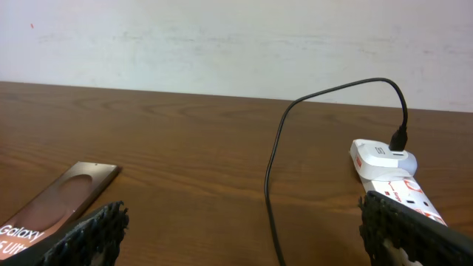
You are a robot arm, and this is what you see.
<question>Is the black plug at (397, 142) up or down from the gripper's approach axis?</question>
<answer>down</answer>
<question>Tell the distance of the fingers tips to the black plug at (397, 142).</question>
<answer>12.1 in</answer>
